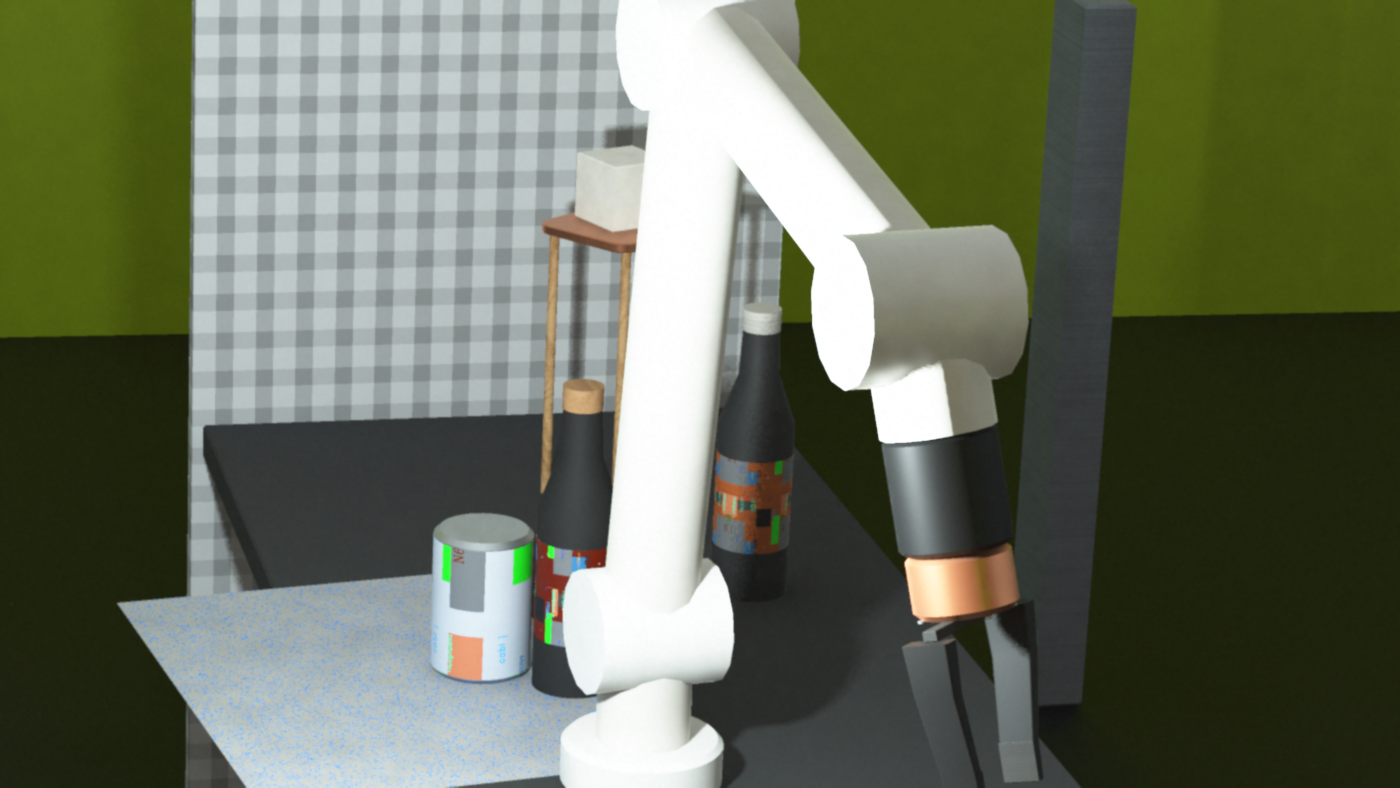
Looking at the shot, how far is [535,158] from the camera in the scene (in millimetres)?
3549

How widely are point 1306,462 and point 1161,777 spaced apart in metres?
1.164

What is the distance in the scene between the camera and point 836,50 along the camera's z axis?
594.1 cm

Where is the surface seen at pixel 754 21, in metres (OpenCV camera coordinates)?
(0.034, -0.236, 2.584)

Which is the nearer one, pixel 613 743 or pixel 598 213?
pixel 613 743

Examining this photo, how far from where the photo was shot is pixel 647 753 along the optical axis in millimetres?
2803

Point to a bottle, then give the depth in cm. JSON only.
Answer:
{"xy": [754, 467], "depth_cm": 316.1}

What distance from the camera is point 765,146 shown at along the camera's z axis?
7.963ft

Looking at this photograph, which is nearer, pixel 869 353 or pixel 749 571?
pixel 869 353

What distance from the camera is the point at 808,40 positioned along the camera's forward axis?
5.928 metres

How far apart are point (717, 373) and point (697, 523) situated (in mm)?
110

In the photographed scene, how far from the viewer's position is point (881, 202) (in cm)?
231.9

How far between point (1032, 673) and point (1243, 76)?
3868 mm

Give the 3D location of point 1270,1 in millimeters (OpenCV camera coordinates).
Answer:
(846, -582, 6063)

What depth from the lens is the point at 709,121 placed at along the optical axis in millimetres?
2527

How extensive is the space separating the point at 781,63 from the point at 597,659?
47.9cm

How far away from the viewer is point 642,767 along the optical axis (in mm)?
2783

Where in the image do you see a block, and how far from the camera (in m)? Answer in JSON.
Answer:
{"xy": [610, 187], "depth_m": 3.317}
